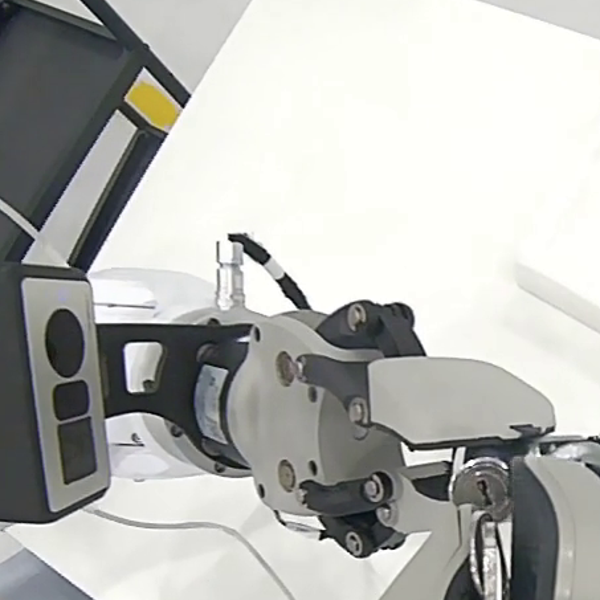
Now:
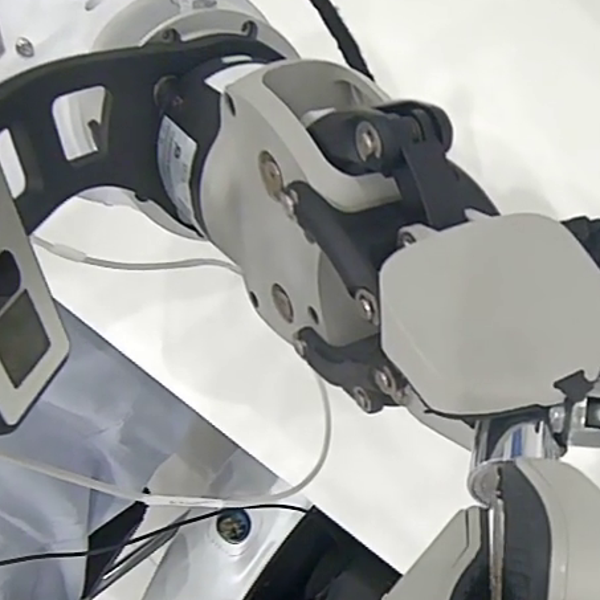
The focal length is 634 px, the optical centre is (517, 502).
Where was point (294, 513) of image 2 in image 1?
out of view
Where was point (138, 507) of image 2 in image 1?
out of view
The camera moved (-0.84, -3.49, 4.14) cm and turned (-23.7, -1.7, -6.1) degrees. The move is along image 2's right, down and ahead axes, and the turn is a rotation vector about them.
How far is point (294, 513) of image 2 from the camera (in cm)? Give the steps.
Match in image 1: out of view, so can't triangulate
Depth ≈ 76.4 cm
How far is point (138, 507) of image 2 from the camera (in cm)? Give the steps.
Match in image 1: out of view, so can't triangulate
Depth ≈ 70.4 cm
